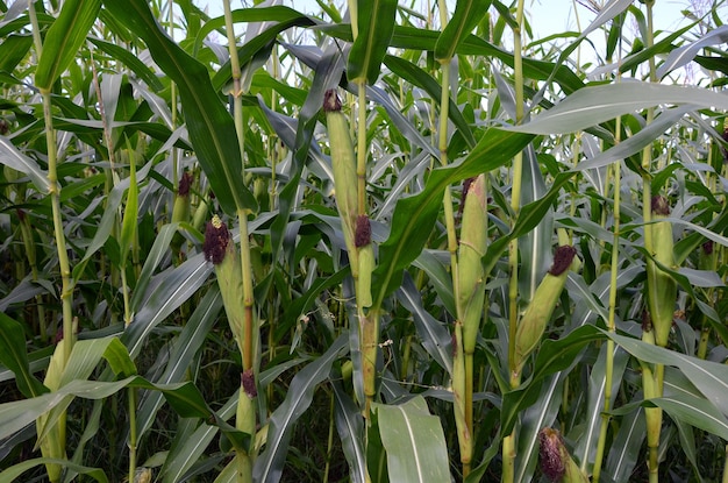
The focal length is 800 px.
<question>Depth of point (646, 94) from the viewer? Roughly is fine.</question>
<answer>approximately 988 mm</answer>
<question>Depth of the green leaf at pixel (430, 203) from the viewer? Roughly is fine.</question>
<answer>approximately 1160 mm</answer>
<question>Depth of point (241, 311) from the viewer? Roughly is fine.</question>
<answer>approximately 1244 mm</answer>
<question>Depth of point (606, 94) from the viewer? Roughly is fine.</question>
<answer>approximately 1027 mm</answer>
<question>Depth of the corn ear at pixel (342, 171) from the viewer? Roughly is fine.</question>
<answer>approximately 1227 mm</answer>
<question>Depth of point (549, 356) from the viewer? Roughly is fine.</question>
<answer>approximately 1256 mm</answer>
